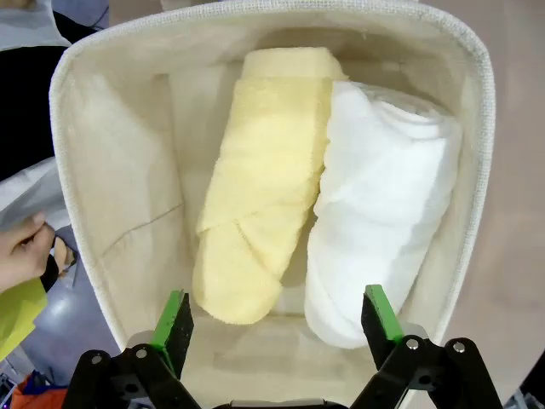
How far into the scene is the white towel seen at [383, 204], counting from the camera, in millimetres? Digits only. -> 172
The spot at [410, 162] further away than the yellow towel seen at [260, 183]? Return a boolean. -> False
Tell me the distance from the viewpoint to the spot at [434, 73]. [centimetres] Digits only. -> 16.6
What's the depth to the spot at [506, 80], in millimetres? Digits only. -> 206
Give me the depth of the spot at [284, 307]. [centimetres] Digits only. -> 32.6
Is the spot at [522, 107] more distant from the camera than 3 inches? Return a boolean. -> True
